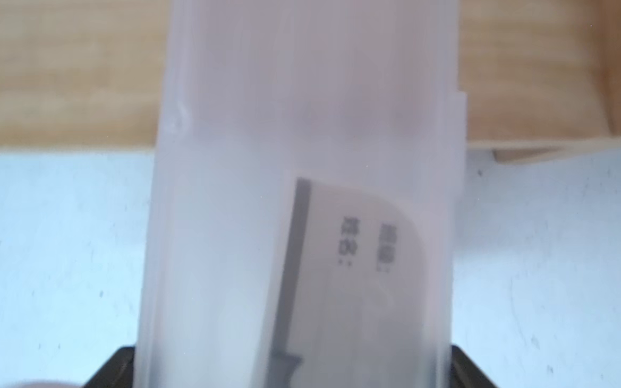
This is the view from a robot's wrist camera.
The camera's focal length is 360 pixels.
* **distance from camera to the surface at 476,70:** 10 centimetres
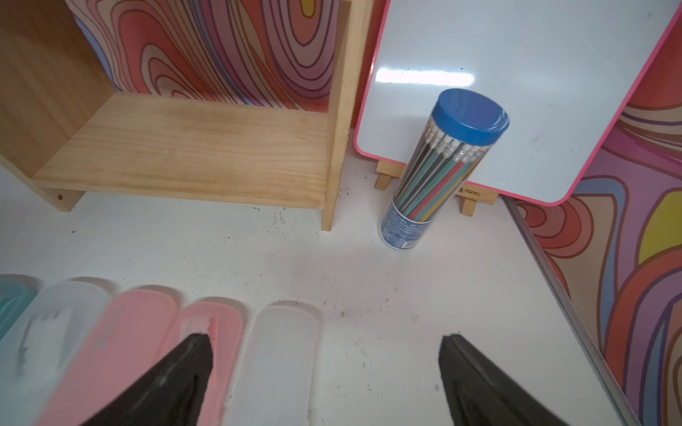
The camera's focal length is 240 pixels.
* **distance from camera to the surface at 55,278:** 30 centimetres
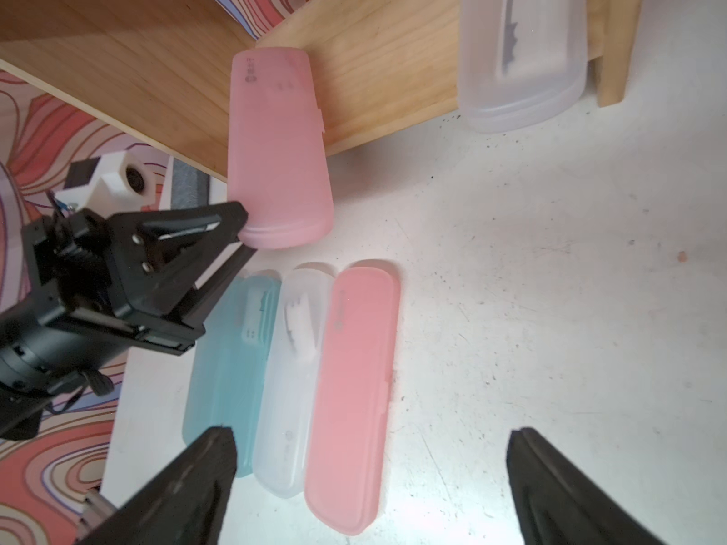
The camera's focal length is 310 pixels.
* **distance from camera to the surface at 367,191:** 35 centimetres
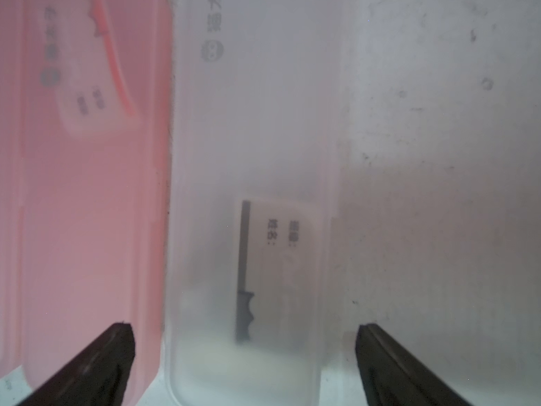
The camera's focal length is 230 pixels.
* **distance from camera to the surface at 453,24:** 11 centimetres
